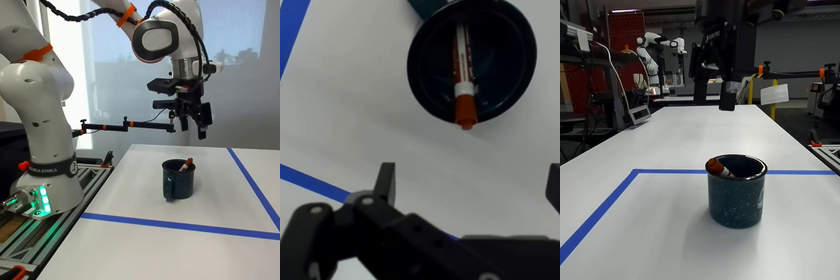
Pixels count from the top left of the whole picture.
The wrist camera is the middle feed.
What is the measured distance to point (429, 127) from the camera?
1.170 feet

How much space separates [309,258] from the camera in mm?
84

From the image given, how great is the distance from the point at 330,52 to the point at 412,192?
21.3 cm

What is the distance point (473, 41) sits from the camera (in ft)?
0.91

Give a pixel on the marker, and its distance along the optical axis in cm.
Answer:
(465,77), 24.2 cm

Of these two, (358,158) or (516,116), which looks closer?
(516,116)

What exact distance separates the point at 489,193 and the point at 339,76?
0.26m

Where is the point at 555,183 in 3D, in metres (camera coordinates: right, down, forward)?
(0.072, 0.023, 0.152)

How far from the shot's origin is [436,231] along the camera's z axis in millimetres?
90

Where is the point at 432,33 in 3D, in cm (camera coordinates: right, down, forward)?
(0.9, -8.0, 21.5)

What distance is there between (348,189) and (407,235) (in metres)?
0.33

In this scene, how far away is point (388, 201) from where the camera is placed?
126 mm

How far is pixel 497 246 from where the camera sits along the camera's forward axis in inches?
3.64

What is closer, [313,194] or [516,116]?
[516,116]

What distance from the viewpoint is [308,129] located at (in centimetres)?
35.2

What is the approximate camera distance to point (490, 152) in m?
0.38

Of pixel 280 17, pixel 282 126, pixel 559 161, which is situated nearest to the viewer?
pixel 280 17

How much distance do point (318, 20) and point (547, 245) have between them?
0.958ft
